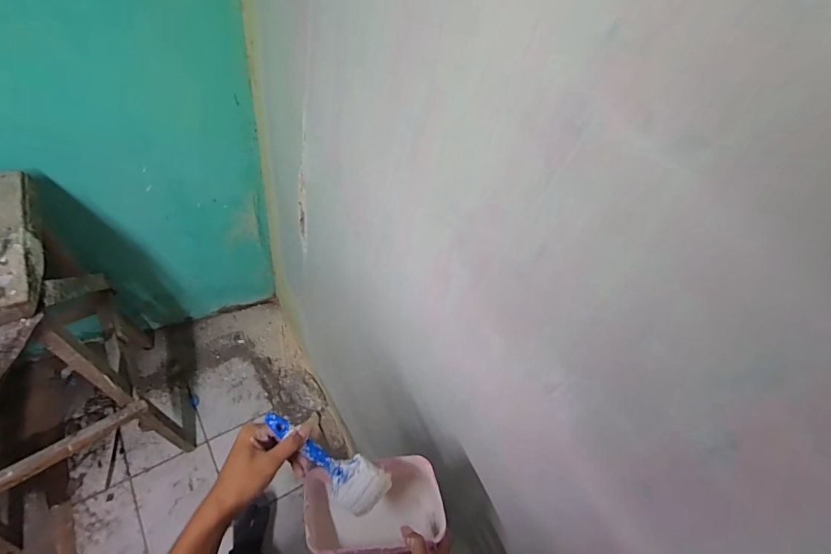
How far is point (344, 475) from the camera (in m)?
0.520
